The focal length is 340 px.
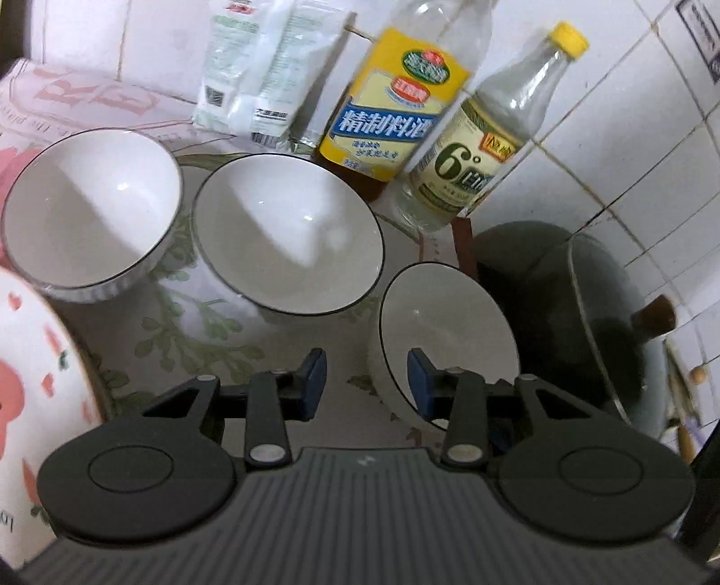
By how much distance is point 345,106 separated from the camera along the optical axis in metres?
0.238

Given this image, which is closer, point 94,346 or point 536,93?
point 94,346

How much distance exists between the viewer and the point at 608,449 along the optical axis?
0.050 m

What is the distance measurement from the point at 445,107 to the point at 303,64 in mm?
122

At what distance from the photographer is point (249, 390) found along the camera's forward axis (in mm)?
88

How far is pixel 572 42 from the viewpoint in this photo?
0.175 meters

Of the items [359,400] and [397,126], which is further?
[397,126]

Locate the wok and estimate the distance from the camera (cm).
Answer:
(585, 324), 21.9 cm

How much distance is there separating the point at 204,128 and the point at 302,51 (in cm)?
11.5

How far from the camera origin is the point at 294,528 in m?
0.041

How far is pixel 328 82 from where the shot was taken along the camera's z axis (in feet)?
0.870

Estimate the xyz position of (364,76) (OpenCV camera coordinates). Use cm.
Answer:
(0.0, -15.1, 21.7)

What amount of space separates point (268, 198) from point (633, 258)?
54.1 centimetres

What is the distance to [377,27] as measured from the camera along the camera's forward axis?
0.226 m

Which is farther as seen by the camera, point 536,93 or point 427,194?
point 427,194

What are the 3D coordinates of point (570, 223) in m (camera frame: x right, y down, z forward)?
(0.275, -0.074, 0.383)

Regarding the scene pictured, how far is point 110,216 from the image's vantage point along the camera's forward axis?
185 millimetres

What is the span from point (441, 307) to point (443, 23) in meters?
0.209
